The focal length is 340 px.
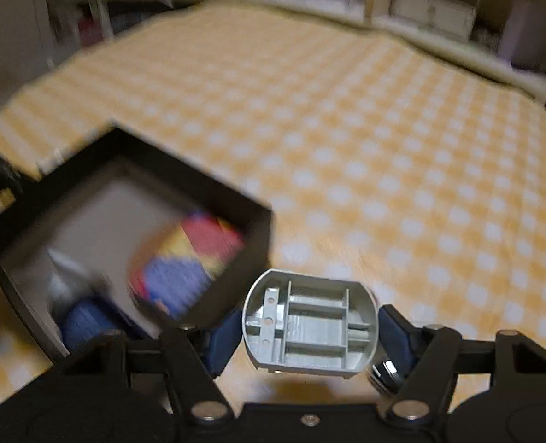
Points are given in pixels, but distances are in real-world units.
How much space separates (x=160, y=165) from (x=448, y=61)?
52.6cm

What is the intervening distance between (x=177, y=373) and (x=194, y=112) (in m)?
0.394

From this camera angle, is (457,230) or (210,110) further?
(210,110)

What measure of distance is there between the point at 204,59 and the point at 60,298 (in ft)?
1.407

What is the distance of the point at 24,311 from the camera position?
19.9 cm

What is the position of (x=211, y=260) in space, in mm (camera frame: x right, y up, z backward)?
(-47, -29, -254)

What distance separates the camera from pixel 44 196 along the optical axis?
0.270 metres

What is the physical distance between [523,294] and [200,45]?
589mm

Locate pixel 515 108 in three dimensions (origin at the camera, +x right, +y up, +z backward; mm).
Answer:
(368, 180, -412)

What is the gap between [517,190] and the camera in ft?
1.043

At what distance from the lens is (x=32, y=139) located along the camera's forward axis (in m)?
0.393

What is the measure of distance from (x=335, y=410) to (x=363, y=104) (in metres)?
0.422

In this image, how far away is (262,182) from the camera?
0.343 metres

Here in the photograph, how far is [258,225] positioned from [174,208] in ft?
0.405

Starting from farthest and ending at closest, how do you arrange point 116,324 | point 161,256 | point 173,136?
point 173,136
point 161,256
point 116,324

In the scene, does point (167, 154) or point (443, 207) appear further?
point (443, 207)

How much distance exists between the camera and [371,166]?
35.1 centimetres

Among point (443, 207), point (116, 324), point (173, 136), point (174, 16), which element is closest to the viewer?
point (116, 324)

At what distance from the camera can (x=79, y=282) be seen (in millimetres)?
220

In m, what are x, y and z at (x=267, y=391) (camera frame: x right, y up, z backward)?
(-0.006, -0.116, -0.216)

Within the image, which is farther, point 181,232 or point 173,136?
point 173,136

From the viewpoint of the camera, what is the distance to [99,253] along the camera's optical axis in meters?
0.287

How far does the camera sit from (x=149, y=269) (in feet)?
0.808
